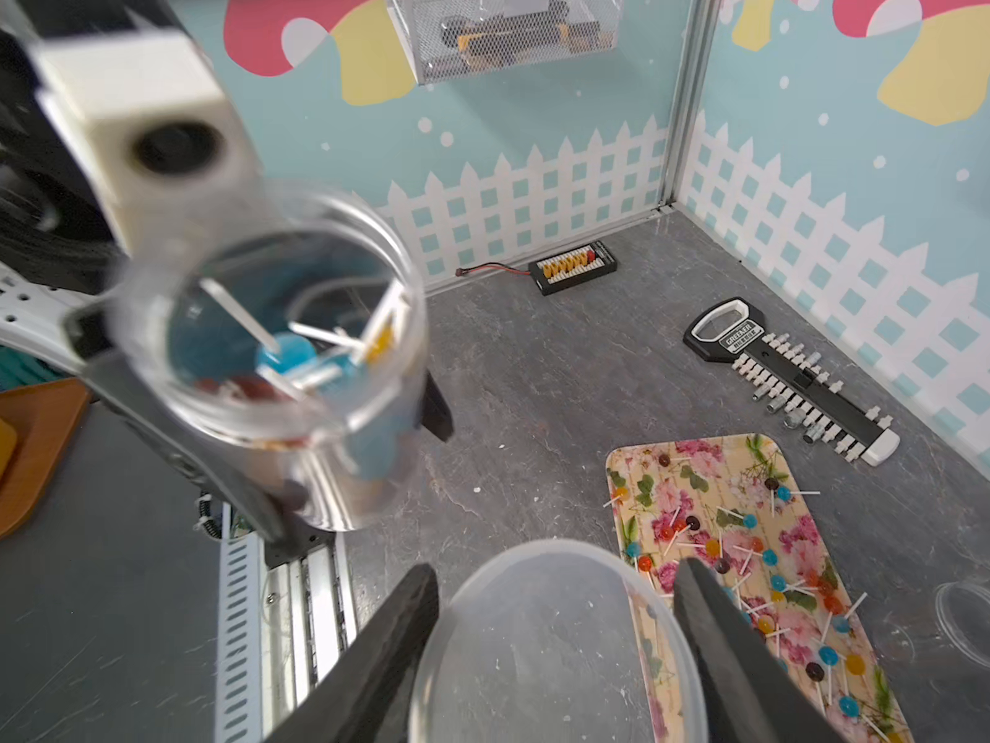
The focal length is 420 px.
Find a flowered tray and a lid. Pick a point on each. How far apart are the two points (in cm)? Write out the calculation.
Flowered tray: at (764, 548), depth ~ 44.7 cm
Lid: at (537, 656), depth ~ 9.4 cm
Offset in the image plane ~ 26.5 cm
Depth offset = 44.7 - 9.4 = 35.3 cm
Straight-line distance = sqrt(offset in the image plane**2 + depth offset**2) = sqrt(26.5**2 + 35.3**2) = 44.1 cm
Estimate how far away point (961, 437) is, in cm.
54.3
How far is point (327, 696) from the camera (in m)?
0.061
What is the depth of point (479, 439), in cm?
54.1
